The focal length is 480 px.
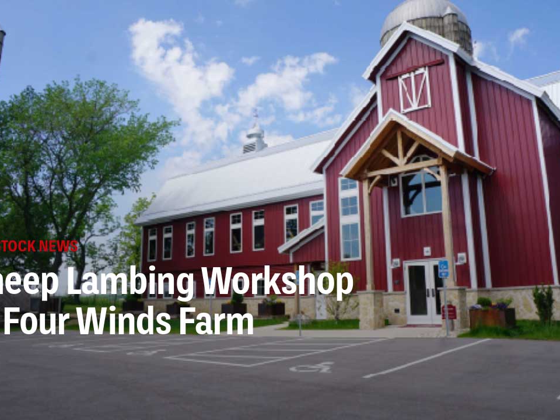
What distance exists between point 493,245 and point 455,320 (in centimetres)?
380

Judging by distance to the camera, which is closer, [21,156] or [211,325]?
[211,325]

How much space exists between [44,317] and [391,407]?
29.9m

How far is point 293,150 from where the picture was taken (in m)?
32.8

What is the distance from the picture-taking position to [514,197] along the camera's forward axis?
56.3 ft

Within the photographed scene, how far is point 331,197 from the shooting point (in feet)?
73.4

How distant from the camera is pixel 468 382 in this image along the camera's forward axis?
272 inches

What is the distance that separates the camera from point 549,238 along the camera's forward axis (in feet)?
53.1

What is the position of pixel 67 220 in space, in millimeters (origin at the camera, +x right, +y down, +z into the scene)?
(-14083, 719, 33391)

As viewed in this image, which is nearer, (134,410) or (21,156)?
(134,410)

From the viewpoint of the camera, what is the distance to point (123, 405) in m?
6.26

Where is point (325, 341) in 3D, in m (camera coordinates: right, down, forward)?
(1.35, 3.86, 14.15)

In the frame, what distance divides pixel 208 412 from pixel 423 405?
252cm

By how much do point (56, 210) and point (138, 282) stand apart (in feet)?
24.4

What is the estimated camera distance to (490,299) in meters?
16.7

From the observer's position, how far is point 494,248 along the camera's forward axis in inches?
680

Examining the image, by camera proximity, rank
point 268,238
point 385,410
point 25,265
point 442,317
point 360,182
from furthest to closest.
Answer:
point 25,265
point 268,238
point 360,182
point 442,317
point 385,410

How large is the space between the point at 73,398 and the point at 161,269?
28.1 m

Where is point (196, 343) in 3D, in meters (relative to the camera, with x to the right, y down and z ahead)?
(-2.54, 4.10, 15.05)

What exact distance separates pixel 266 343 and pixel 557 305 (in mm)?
9922

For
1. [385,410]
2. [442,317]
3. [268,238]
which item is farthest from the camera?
[268,238]

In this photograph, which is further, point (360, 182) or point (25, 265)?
point (25, 265)

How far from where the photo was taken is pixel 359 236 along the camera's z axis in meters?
21.1
